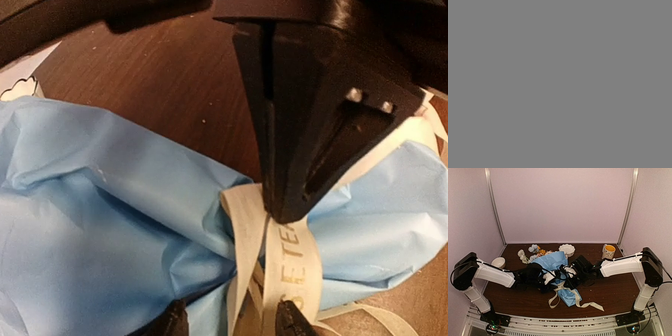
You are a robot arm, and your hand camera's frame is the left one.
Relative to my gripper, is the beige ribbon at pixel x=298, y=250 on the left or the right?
right
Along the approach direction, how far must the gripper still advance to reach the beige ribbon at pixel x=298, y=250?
1.9 centimeters
